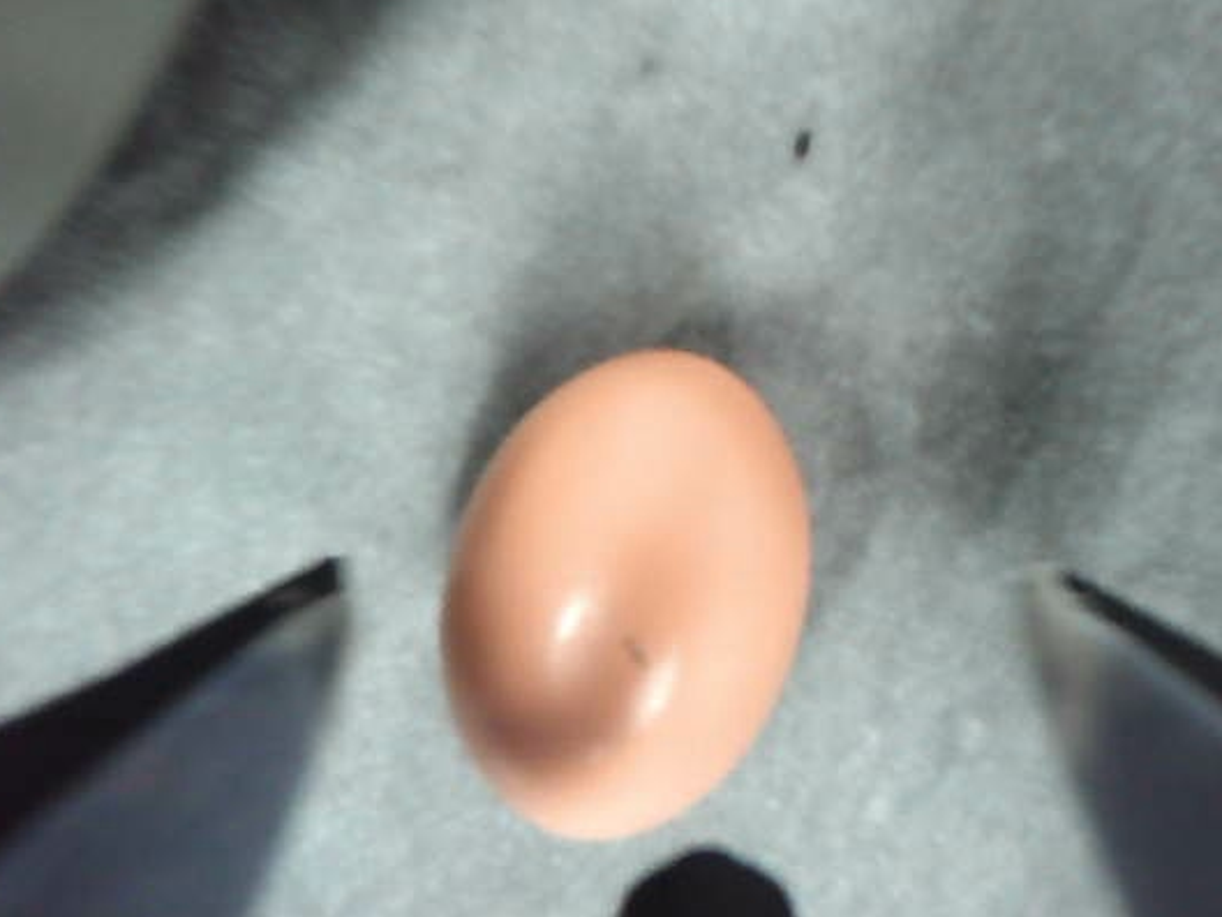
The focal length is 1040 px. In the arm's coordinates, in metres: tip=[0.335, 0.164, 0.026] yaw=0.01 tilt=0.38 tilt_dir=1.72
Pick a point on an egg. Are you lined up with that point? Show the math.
Egg: pixel (629, 590)
Where the gripper would land: (689, 583)
Error right in the image ~ -0.005 m
Error up in the image ~ 0.003 m
Image right, in the arm's axes = (cos(yaw), sin(yaw)) = (cos(0.01), sin(0.01)) = (1.000, 0.010)
Image up, in the arm's axes = (-sin(yaw), cos(yaw)) = (-0.010, 1.000)
Move = error right * image right + error up * image up = -0.005 * (1.000, 0.010) + 0.003 * (-0.010, 1.000) = (-0.005, 0.003) m
Target = tip + move = (0.335, 0.164) + (-0.005, 0.003) = (0.330, 0.167) m
Distance to move = sqrt((-0.005)**2 + 0.003**2) = 0.006 m
Lined up (within 0.02 m)? 0.006 < 0.02, so yes
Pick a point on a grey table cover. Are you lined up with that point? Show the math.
Grey table cover: pixel (1042, 179)
Where the gripper would land: (689, 583)
Error right in the image ~ 0.048 m
Error up in the image ~ 0.055 m
Image right, in the arm's axes = (cos(yaw), sin(yaw)) = (cos(0.01), sin(0.01)) = (1.000, 0.010)
Image up, in the arm's axes = (-sin(yaw), cos(yaw)) = (-0.010, 1.000)
Move = error right * image right + error up * image up = 0.048 * (1.000, 0.010) + 0.055 * (-0.010, 1.000) = (0.047, 0.055) m
Target = tip + move = (0.335, 0.164) + (0.047, 0.055) = (0.382, 0.219) m
Distance to move = sqrt(0.047**2 + 0.055**2) = 0.072 m
Lined up (within 0.02 m)? 0.072 >= 0.02, so no
